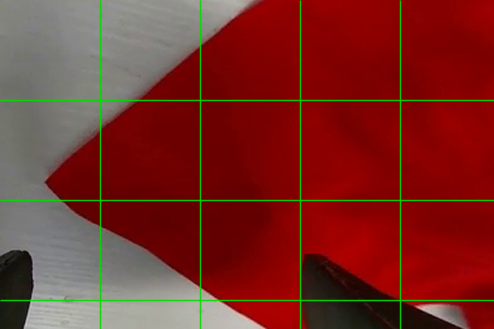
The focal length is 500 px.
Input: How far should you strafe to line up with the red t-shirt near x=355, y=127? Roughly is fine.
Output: 57 millimetres to the right
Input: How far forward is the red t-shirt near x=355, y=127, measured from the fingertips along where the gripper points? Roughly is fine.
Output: 30 millimetres
